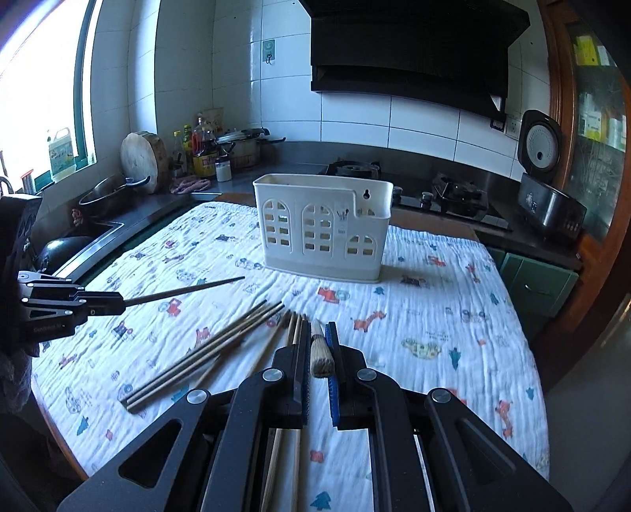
[request] How far back from the lens is the spot at pixel column 141, row 147?
A) 2.639 meters
B) 0.708 meters
C) 0.367 meters
D) 1.367 meters
[reply] B
[request] How far back from the lens is the spot at pixel column 402, row 277?
A) 0.103 meters
B) 0.198 meters
C) 0.378 meters
[reply] C
[request] How far back from the lens is the spot at pixel column 345, row 440?
A) 0.178 meters
B) 0.291 meters
[reply] A
[request] How far back from the lens is the pale chopstick near column 320, row 351?
A) 0.167 meters
B) 0.095 meters
[reply] B
[request] How far back from the lens is the spot at pixel column 427, row 101?
A) 0.819 meters
B) 0.312 meters
C) 0.192 meters
D) 0.505 meters
[reply] A
[request] How far back from the lens is the spot at pixel column 222, row 130?
A) 0.750 meters
B) 1.148 meters
C) 0.490 meters
[reply] B
